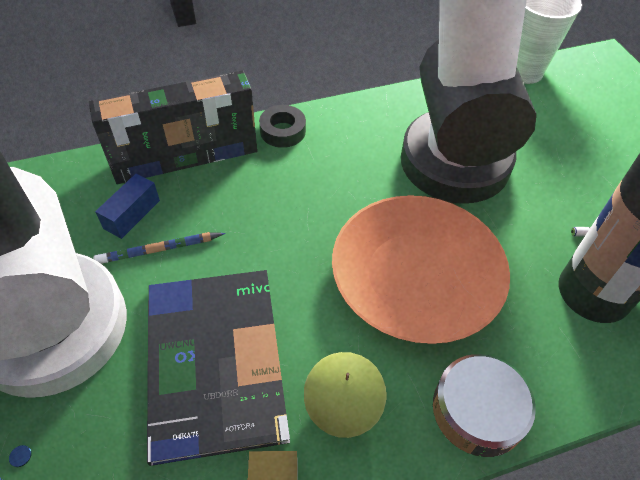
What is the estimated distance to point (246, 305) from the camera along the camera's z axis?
1.905 feet

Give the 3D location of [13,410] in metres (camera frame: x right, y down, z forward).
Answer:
(-0.278, 0.155, 0.524)

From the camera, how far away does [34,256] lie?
1.413 ft

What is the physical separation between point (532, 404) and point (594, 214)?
28.0cm

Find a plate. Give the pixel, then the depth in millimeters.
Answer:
(421, 269), 619 millimeters

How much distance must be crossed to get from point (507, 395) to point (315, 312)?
0.199 meters

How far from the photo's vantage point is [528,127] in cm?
59.9

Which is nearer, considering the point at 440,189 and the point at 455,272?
the point at 455,272

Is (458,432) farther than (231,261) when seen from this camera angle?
No

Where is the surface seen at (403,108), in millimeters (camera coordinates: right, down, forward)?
(113, -177, 778)

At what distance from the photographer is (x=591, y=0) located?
2612mm

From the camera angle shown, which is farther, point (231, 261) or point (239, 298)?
point (231, 261)

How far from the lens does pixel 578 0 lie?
742 millimetres

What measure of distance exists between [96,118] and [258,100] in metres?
1.603

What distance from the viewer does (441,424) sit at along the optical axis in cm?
51.0

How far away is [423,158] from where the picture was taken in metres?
0.674

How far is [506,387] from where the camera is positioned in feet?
1.672

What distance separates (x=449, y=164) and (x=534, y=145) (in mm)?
148
